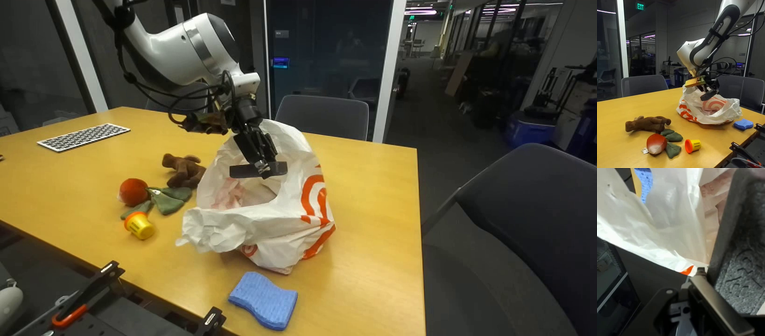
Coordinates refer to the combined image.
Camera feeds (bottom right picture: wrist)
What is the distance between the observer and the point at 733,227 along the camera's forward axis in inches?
3.77

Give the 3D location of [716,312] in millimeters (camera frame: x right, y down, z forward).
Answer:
(18, 31, 85)

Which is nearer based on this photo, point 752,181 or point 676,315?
point 752,181

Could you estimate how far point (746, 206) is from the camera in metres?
0.09

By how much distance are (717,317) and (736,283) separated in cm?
4.6

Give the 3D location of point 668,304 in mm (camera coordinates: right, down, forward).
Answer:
(-7, 31, 101)

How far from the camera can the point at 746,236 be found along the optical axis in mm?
98

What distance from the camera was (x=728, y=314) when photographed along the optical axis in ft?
0.27

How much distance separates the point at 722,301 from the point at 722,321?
0.054ft

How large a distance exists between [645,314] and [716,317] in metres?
0.04

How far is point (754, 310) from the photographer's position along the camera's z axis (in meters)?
0.14

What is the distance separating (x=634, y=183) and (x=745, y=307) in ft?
1.05

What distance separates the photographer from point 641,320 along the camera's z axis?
88 mm

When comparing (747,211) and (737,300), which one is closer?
(747,211)

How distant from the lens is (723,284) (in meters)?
0.12

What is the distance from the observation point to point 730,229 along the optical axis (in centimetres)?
9.7

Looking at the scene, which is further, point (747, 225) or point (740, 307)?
point (740, 307)
